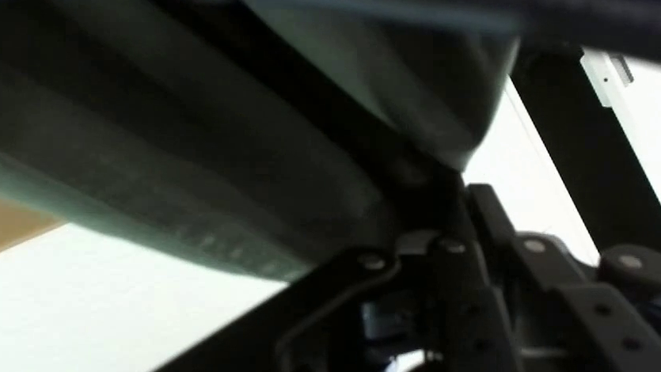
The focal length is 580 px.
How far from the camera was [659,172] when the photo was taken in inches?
64.99

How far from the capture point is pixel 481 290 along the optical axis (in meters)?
0.104

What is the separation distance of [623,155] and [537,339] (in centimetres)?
170.2

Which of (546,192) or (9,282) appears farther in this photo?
(546,192)

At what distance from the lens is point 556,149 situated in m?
1.699

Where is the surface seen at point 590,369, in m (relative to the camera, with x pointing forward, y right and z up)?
(0.089, 0.041, -0.029)

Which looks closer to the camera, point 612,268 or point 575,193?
point 612,268

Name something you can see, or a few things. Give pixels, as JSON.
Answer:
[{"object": "cloth", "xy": [167, 144]}]

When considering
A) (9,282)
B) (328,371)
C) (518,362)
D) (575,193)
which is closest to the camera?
(518,362)

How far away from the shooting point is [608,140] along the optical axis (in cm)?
162.8

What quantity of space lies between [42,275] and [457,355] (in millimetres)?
1366

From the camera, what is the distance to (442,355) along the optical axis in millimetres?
89

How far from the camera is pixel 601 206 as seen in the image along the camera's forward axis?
1.685 m

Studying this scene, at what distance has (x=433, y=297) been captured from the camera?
0.104m

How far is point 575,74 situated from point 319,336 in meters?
1.728

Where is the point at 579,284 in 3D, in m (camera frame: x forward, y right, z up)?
(0.106, 0.046, -0.018)

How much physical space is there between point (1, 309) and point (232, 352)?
4.382ft

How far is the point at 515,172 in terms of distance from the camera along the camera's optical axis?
171.6cm
